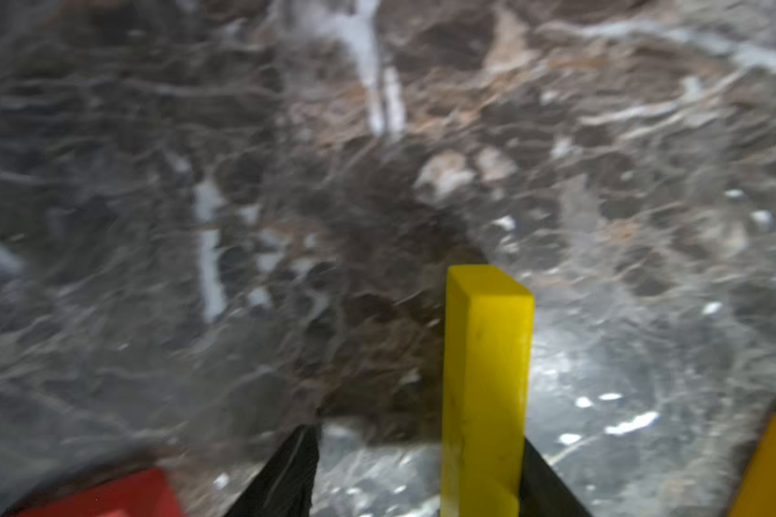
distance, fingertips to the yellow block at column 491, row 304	5.6 cm
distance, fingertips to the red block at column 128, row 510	7.9 cm
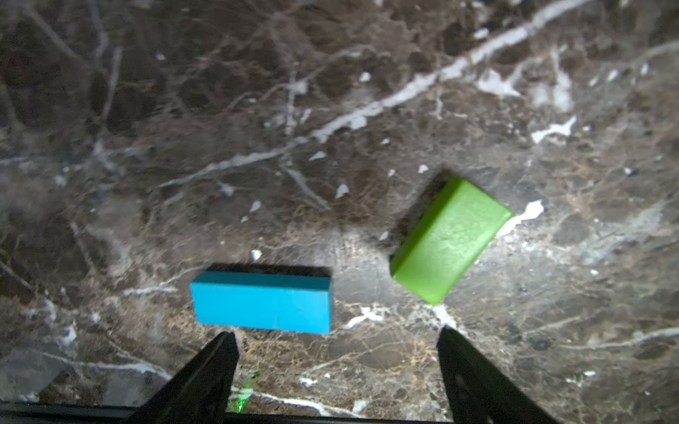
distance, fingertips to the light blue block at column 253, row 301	7.0 cm
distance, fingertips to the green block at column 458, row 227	7.6 cm
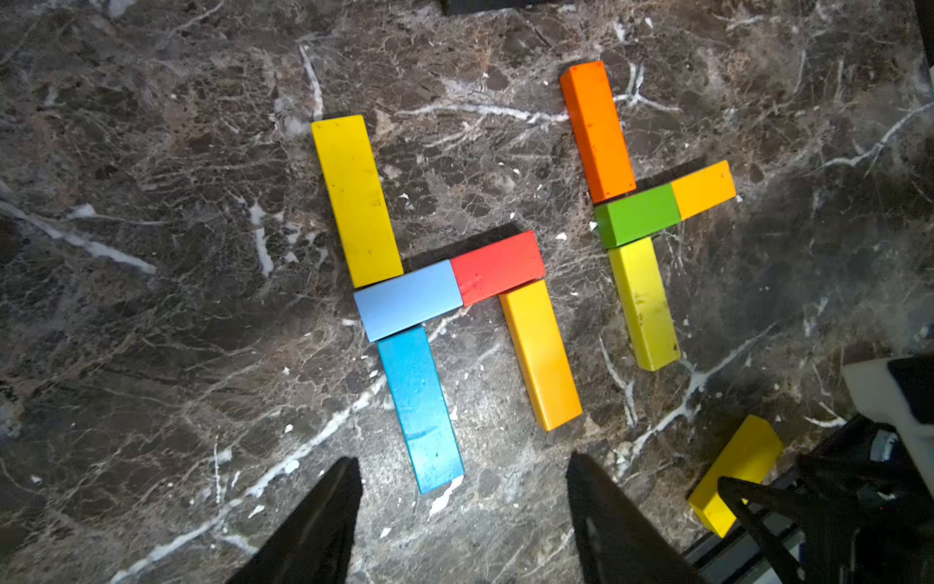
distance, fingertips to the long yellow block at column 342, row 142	16.9 cm
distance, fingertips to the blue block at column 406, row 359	10.4 cm
